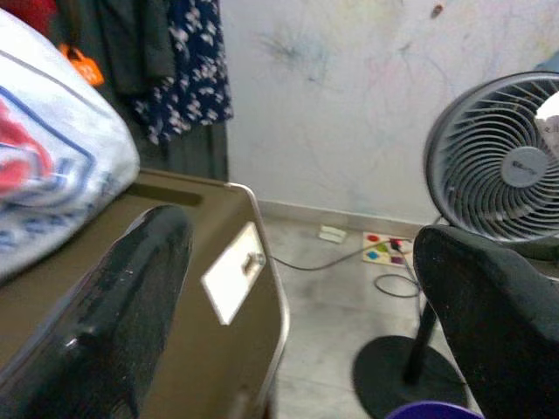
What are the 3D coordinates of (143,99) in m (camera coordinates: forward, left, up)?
(0.876, 0.337, 0.269)

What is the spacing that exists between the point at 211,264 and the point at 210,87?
89.1 cm

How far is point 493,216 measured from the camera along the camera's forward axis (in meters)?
0.57

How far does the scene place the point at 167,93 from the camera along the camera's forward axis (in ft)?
3.04

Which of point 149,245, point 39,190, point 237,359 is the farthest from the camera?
point 237,359

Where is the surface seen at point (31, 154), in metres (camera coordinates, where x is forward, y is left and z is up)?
(0.255, 0.178, 0.039)

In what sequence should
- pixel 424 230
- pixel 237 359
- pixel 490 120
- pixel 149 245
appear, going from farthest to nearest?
pixel 490 120
pixel 237 359
pixel 424 230
pixel 149 245

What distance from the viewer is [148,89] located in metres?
0.86

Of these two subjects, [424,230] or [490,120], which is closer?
[424,230]

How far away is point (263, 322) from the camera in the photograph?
1.250 feet

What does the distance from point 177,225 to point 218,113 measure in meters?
1.09

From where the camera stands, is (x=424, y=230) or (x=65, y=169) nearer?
(x=424, y=230)

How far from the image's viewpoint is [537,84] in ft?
1.62

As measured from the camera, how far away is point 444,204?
0.58 meters

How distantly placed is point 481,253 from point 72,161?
308mm

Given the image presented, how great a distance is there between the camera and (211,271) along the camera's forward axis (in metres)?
0.30

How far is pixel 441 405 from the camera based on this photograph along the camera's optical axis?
597 millimetres

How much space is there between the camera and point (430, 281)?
0.311 feet

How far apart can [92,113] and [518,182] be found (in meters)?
0.58

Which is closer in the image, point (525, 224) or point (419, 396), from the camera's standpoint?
point (525, 224)

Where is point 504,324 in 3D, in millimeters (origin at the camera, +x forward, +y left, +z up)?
(65, -42, -21)

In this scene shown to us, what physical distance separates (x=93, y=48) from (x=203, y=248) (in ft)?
2.22

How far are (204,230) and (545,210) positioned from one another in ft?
1.77
